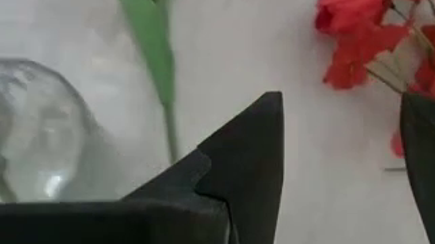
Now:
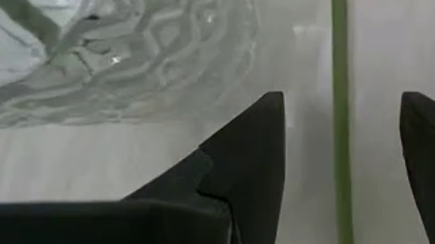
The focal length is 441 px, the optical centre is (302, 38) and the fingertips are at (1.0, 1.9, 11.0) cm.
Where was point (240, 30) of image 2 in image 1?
[105, 160]
